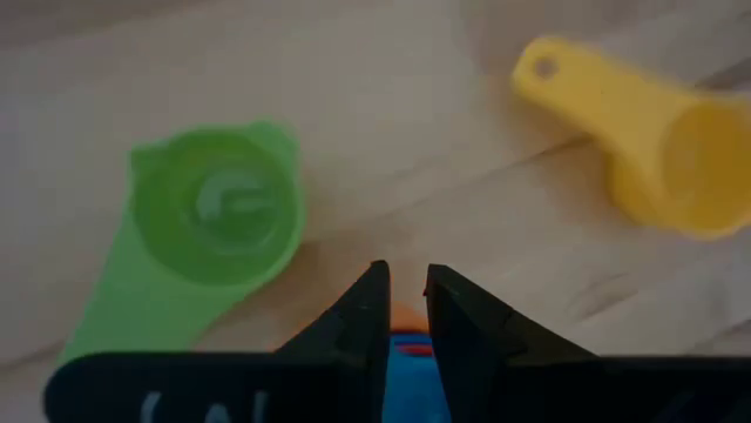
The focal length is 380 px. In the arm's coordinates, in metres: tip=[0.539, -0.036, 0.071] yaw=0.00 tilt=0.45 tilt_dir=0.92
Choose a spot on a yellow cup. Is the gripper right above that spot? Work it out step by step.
Yellow cup: pixel (657, 141)
Spot straight below the gripper: (359, 257)
Gap right in the picture ≈ 0.128 m
Gap up in the picture ≈ 0.051 m
Picture right, in the arm's axes = (cos(yaw), sin(yaw)) = (cos(0.00), sin(0.00)) = (1.000, 0.000)
Picture up, in the arm's axes = (-sin(yaw), cos(yaw)) = (0.000, 1.000)
Move = gap right × picture right + gap up × picture up = 0.128 × (1.000, 0.000) + 0.051 × (0.000, 1.000) = (0.128, 0.051) m
Target = tip + move = (0.539, -0.036) + (0.128, 0.051) = (0.667, 0.015) m
Distance to move = √(0.128² + 0.051²) = 0.138 m
Lined up (within 0.02 m)? 0.138 ≥ 0.02, so no
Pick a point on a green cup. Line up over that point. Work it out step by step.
Green cup: pixel (217, 205)
Spot straight below the gripper: (359, 257)
Gap right in the picture ≈ -0.059 m
Gap up in the picture ≈ 0.023 m
Picture right, in the arm's axes = (cos(yaw), sin(yaw)) = (cos(0.00), sin(0.00)) = (1.000, 0.000)
Picture up, in the arm's axes = (-sin(yaw), cos(yaw)) = (0.000, 1.000)
Move = gap right × picture right + gap up × picture up = -0.059 × (1.000, 0.000) + 0.023 × (0.000, 1.000) = (-0.059, 0.023) m
Target = tip + move = (0.539, -0.036) + (-0.059, 0.023) = (0.480, -0.013) m
Distance to move = √((-0.059)² + 0.023²) = 0.063 m
Already lined up (within 0.02 m)? 0.063 ≥ 0.02, so no
